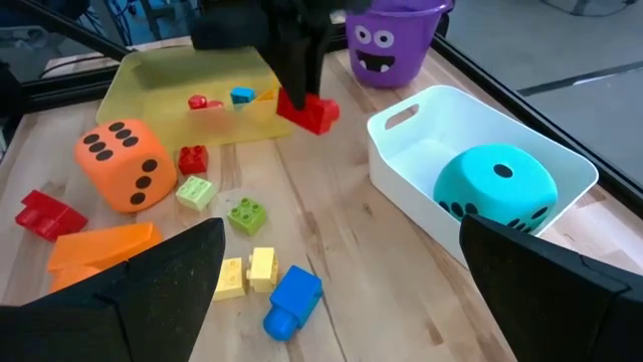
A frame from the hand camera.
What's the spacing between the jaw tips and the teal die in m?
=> 0.229
